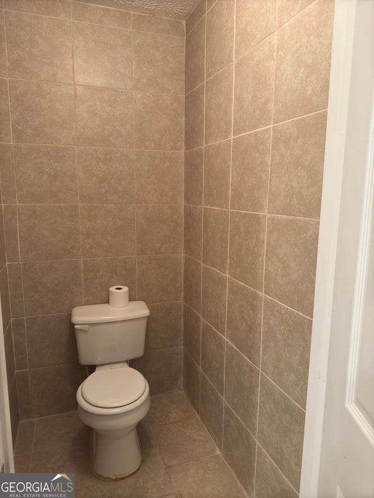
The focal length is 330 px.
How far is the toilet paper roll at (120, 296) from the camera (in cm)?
201.0
